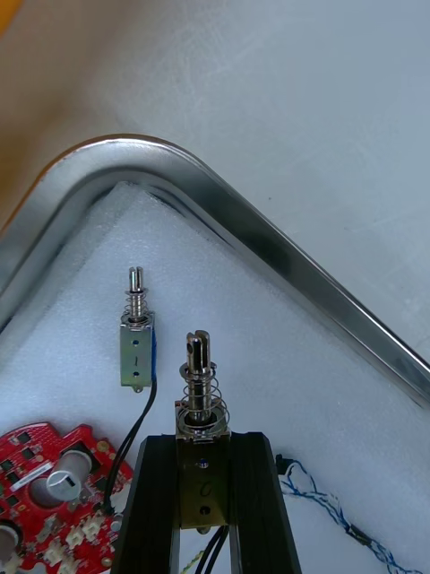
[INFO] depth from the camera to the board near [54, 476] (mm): 156
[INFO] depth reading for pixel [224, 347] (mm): 167
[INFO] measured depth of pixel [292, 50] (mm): 135
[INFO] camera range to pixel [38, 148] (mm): 139
